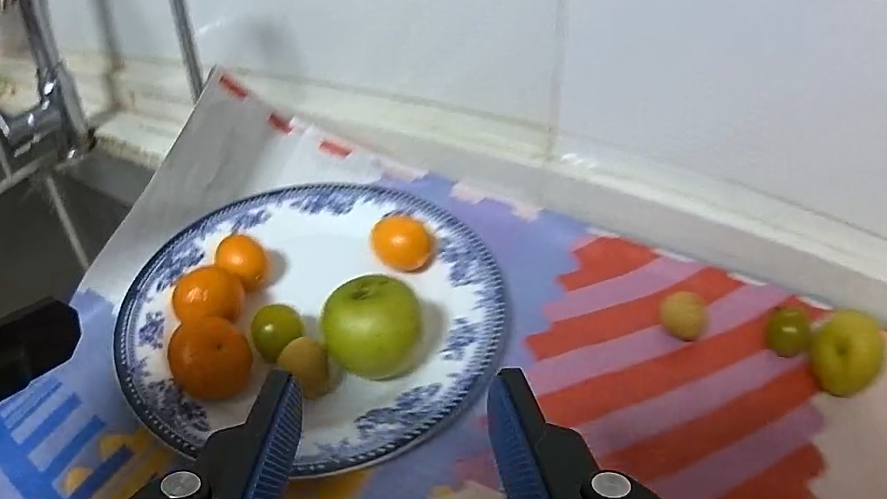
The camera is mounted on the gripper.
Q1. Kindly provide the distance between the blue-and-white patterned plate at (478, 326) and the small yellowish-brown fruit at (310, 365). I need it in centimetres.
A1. about 8.8 cm

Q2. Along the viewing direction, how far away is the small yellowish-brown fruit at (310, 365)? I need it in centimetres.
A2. about 24.1 cm

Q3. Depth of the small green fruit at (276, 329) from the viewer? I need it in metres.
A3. about 0.259 m

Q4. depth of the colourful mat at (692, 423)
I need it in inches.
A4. about 8.8 in

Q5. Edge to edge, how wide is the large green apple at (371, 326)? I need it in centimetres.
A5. about 4.7 cm

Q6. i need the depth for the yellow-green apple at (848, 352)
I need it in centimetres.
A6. about 20.0 cm

